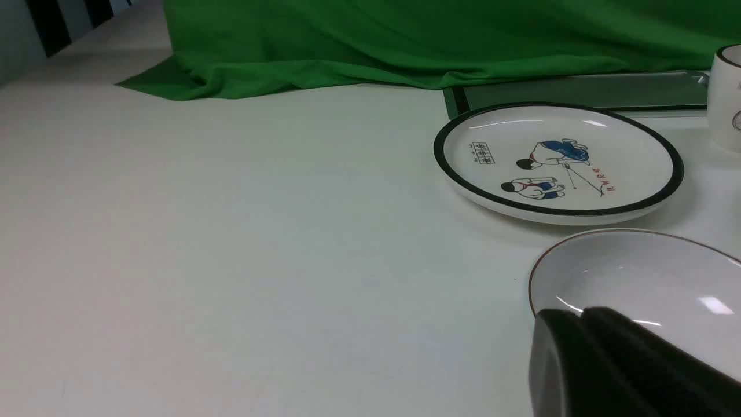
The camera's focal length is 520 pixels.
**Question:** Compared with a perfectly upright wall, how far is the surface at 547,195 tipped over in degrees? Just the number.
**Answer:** 89

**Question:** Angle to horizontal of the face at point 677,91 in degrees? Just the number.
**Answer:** 1

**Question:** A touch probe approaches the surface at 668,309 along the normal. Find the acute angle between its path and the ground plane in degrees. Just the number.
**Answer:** 90

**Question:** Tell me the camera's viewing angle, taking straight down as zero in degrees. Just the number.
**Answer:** 56

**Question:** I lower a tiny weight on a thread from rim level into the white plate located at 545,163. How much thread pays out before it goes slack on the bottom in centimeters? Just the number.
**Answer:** 1.8

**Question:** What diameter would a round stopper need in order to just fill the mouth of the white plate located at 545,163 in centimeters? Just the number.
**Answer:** 17.7

